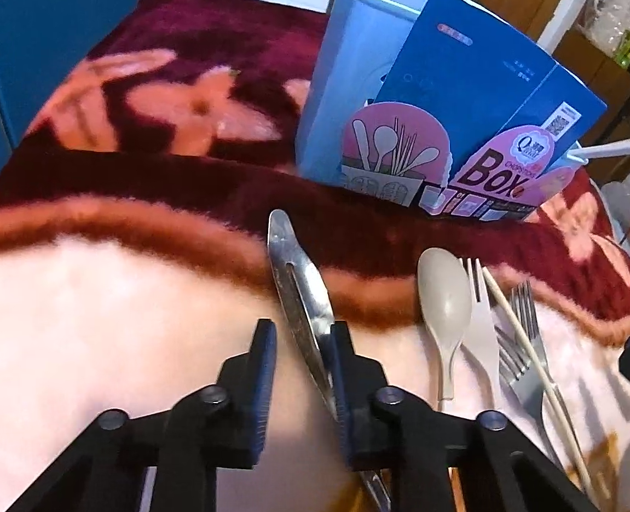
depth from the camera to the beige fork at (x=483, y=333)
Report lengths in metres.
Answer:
0.150 m
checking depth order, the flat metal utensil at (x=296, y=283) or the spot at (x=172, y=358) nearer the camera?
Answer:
The spot at (x=172, y=358)
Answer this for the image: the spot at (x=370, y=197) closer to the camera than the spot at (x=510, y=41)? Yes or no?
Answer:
No
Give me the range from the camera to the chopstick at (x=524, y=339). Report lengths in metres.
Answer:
0.151 m
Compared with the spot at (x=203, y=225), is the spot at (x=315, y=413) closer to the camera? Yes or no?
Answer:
Yes
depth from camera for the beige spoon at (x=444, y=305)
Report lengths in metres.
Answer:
0.142 m
